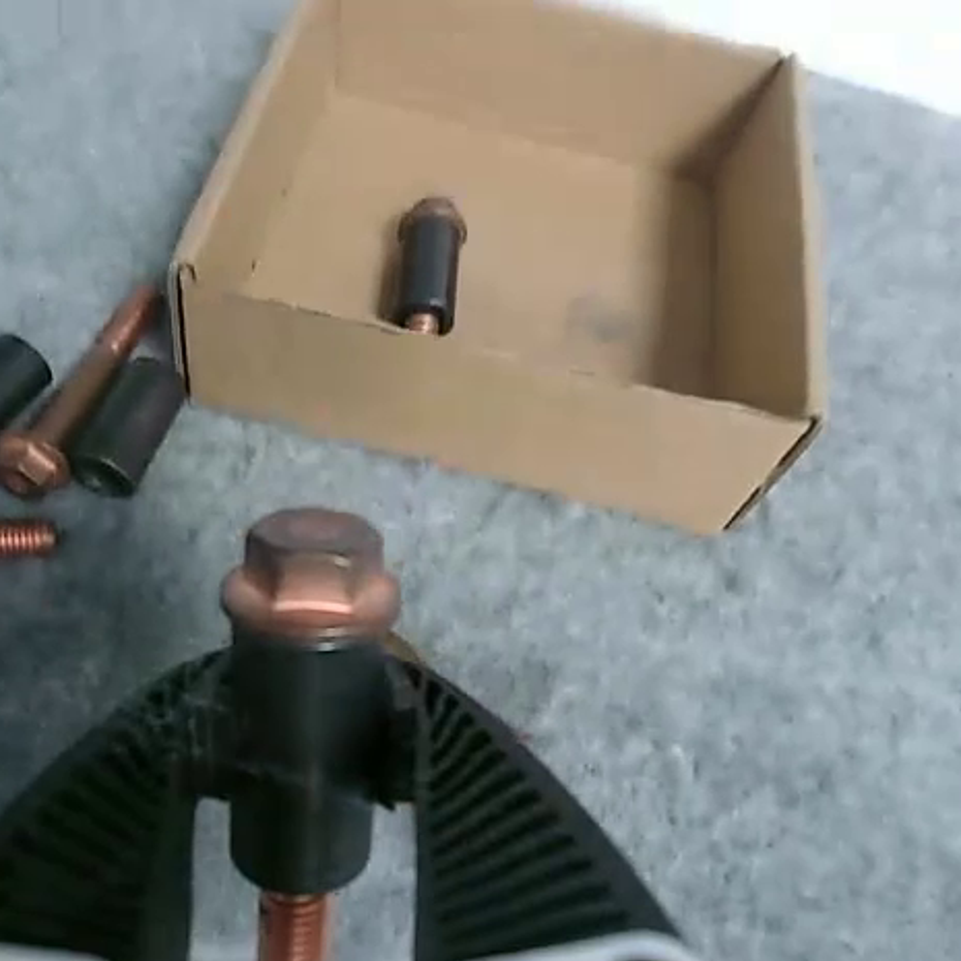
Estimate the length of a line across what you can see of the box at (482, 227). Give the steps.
Real span ≈ 15.0 cm
Endpoints: (219, 161), (816, 311)
Apparent span = √((816 - 219)² + (311 - 161)²) = 616 px
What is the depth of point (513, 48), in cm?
30.7
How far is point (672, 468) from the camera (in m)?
0.23
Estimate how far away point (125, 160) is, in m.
0.30
